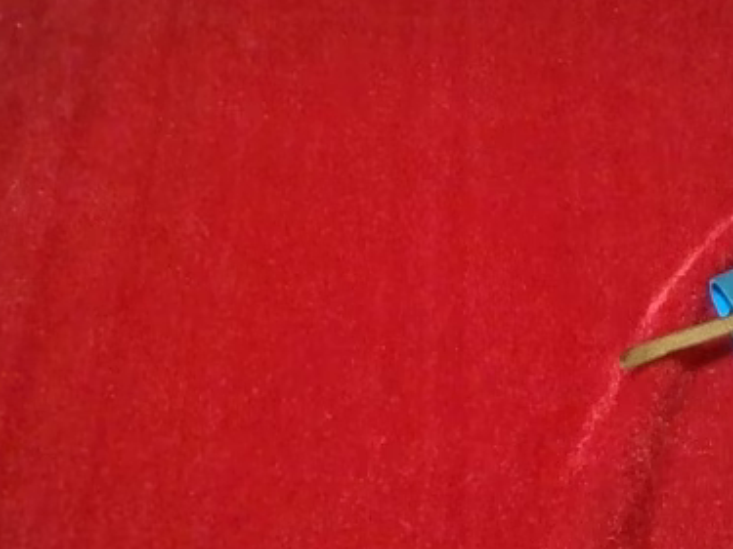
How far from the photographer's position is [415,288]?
407mm

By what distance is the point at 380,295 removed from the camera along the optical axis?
405mm

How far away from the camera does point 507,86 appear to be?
46.5 centimetres

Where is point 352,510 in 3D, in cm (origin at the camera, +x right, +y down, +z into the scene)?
(-0.4, 7.1, 35.5)

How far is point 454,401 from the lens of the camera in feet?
1.236

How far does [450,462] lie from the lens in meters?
0.363

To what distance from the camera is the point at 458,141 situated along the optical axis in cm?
44.8

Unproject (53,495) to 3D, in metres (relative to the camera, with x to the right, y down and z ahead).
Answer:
(-0.094, 0.067, 0.367)

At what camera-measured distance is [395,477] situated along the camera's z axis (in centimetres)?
36.1

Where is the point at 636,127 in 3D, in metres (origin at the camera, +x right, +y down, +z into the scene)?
(0.102, -0.056, 0.447)

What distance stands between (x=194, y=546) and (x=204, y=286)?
3.86 inches

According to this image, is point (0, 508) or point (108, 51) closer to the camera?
point (0, 508)

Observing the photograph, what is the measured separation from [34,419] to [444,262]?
14.3 centimetres

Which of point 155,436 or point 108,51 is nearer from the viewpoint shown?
point 155,436

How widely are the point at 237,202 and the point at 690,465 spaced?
18.7 cm

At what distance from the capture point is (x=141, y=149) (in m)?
0.456

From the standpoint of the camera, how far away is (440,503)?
0.354 meters

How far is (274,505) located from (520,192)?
149mm

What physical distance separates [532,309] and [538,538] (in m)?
0.085

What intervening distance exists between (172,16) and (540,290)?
7.91 inches
